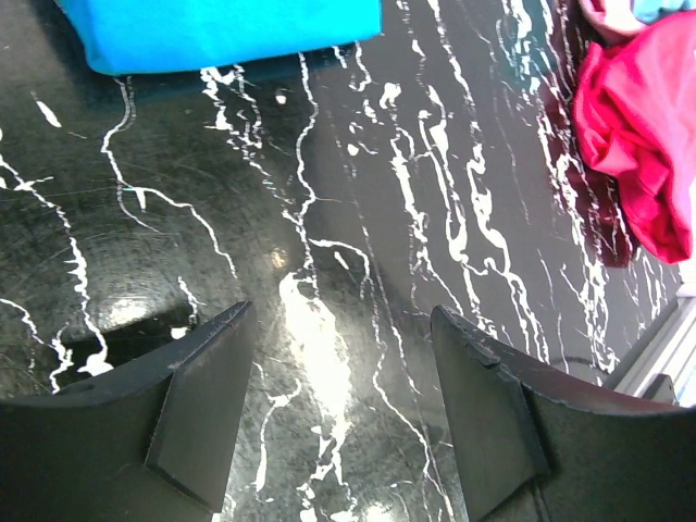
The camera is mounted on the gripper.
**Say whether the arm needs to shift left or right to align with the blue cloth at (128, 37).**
Left

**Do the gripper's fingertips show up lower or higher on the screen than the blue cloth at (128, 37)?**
Lower

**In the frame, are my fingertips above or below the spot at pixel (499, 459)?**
Above

